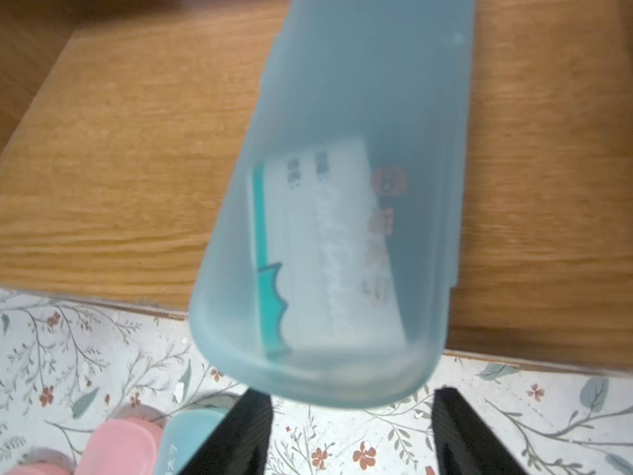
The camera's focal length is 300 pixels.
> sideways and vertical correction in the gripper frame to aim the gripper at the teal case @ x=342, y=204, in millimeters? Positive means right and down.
[-3, -57]
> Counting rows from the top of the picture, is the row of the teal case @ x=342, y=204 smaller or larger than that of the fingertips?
smaller
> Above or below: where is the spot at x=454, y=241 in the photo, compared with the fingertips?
above
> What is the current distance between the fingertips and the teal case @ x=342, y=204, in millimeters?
60
